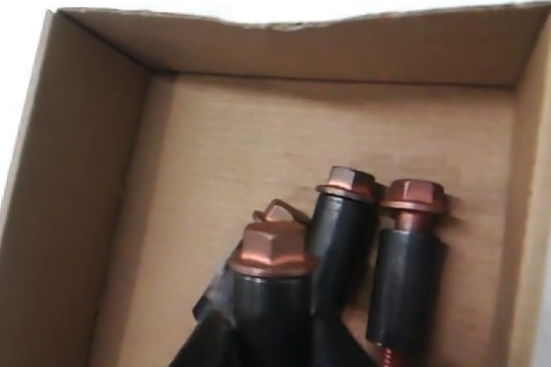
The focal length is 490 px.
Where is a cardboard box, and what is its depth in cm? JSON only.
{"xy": [167, 123], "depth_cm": 19.9}
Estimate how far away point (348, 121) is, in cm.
17.2
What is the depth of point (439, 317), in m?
0.150
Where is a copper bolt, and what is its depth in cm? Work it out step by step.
Position in the image: (417, 202)
Endpoints: (382, 205), (446, 205)
Apparent size = 446 - 382 = 64 px
Actual size ≈ 1.9 cm
Depth = focal length * actual size / apparent size = 490 * 1.9 / 64 = 14.5 cm
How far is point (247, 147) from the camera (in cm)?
18.4
